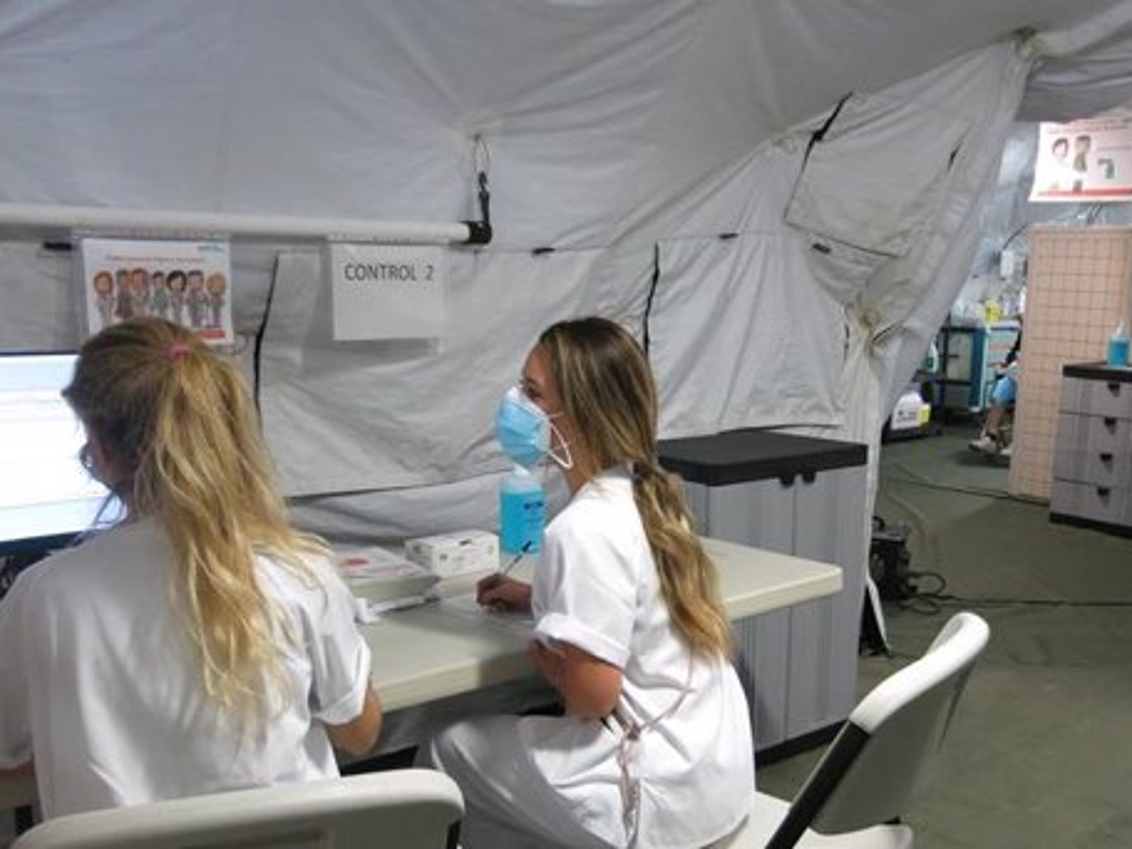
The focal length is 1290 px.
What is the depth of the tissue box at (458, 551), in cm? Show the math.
Opposite edges: (405, 553), (499, 544)
Real span ~ 18.0 cm
Span in pixels = sqrt((499 - 405)**2 + (553 - 544)**2) = 94 px
Distance = focal length * real span / span in pixels = 1290 * 18.0 / 94 = 247.0 cm
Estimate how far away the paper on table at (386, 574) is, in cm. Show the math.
Opposite edges: (341, 575), (439, 581)
Real span ~ 17.4 cm
Span in pixels = sqrt((439 - 341)**2 + (581 - 575)**2) = 98 px
Distance = focal length * real span / span in pixels = 1290 * 17.4 / 98 = 229.0 cm
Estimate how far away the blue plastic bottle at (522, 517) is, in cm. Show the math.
Opposite edges: (517, 464), (517, 558)
Real span ~ 19.5 cm
Span in pixels = 558 - 464 = 94 px
Distance = focal length * real span / span in pixels = 1290 * 19.5 / 94 = 267.6 cm
